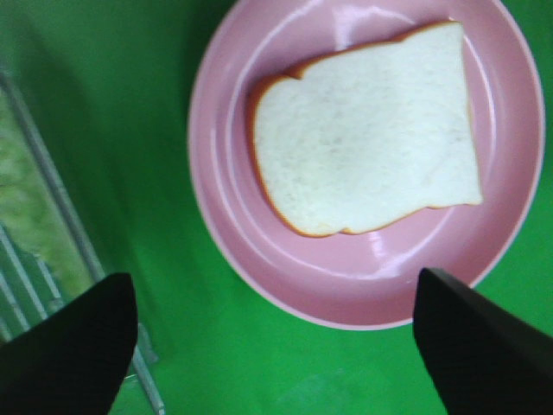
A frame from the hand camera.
- If the image is split into two equal columns numbered 0 and 1 from the left, which holds the bread slice near (361,143), column 0 or column 1?
- column 1
- If the gripper must move toward the bread slice near (361,143), should it shift left or right in this view?
- right
